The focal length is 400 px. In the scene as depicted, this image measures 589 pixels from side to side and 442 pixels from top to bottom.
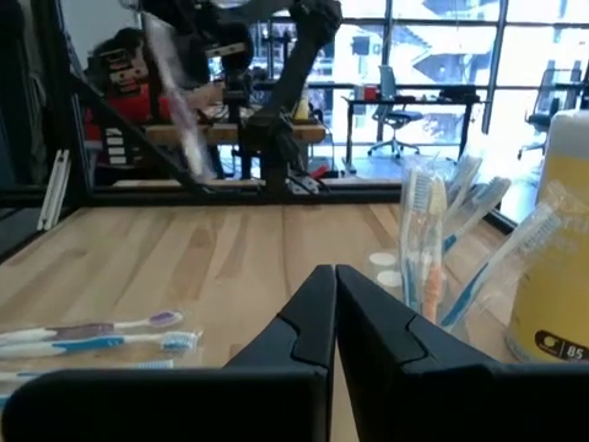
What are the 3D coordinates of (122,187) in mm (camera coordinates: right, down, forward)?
(-332, -65, 775)

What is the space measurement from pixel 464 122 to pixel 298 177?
4.153m

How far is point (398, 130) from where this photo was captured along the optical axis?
4.518m

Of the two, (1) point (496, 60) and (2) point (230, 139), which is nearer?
(2) point (230, 139)

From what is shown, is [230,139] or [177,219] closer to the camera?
[177,219]

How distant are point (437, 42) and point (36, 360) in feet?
16.063

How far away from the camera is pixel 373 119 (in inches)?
177.23

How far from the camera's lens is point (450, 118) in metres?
4.414

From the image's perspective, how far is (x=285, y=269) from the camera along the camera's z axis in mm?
512

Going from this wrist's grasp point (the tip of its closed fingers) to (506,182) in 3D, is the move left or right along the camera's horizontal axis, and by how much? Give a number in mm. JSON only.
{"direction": "right", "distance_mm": 152}

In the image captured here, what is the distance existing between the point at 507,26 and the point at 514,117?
0.981 meters

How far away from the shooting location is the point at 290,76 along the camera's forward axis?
0.703 m

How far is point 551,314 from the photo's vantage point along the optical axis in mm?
305

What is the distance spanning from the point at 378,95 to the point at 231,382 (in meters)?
4.626

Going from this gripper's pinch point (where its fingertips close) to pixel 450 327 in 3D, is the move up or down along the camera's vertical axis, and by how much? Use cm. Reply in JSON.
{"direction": "down", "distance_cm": 5.6}

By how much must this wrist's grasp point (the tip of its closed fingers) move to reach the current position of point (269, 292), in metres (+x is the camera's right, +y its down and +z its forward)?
(-0.042, 0.065, 0.352)

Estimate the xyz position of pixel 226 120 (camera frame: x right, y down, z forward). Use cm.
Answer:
(-30.1, -44.4, 177.2)

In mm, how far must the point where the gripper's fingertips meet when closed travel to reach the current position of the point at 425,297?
186

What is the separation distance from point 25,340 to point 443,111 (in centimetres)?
466.5

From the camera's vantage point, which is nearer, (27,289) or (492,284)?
(492,284)

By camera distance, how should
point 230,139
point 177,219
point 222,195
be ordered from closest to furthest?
point 177,219
point 222,195
point 230,139

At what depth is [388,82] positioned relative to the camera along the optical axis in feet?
14.246

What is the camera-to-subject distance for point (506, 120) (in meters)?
4.461

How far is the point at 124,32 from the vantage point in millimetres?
514

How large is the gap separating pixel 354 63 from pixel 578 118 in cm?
455.7

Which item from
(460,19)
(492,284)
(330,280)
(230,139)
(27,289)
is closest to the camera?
(330,280)

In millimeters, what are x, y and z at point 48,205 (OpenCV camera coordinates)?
(-399, -25, 653)
